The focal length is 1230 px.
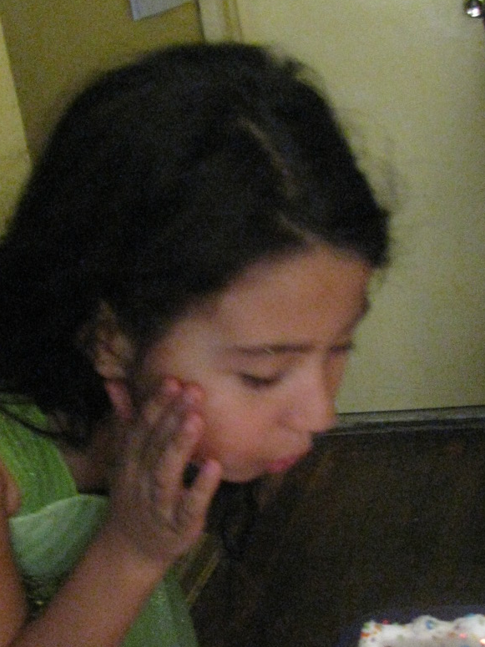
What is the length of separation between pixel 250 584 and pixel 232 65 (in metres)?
1.86

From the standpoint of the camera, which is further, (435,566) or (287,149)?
(435,566)

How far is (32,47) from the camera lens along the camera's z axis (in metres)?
2.19

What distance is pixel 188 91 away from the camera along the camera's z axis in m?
0.92

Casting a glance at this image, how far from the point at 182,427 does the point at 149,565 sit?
101mm

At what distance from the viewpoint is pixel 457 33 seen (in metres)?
2.95

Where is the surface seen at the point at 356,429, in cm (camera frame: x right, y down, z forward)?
(31, 29, 333)

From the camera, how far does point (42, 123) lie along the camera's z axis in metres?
2.22

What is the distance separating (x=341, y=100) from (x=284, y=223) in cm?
226

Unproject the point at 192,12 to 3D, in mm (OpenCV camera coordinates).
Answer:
(-118, -733, 2940)

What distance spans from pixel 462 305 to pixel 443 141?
43 cm

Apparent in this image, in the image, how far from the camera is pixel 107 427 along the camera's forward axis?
42.4 inches

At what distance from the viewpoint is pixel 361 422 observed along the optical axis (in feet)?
11.0

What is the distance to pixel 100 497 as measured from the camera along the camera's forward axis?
1049 millimetres

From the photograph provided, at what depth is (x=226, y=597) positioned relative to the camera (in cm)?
264

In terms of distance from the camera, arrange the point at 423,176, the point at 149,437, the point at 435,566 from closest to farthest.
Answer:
1. the point at 149,437
2. the point at 435,566
3. the point at 423,176

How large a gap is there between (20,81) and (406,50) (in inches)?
46.6

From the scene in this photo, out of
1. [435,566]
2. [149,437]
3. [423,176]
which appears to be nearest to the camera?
[149,437]

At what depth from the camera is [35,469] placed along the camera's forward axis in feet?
3.28

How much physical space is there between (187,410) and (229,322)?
0.07 m

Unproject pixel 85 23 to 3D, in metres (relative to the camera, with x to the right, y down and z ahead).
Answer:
(-0.30, -0.58, 2.40)

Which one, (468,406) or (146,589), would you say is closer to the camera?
(146,589)

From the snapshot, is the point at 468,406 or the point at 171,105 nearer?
the point at 171,105
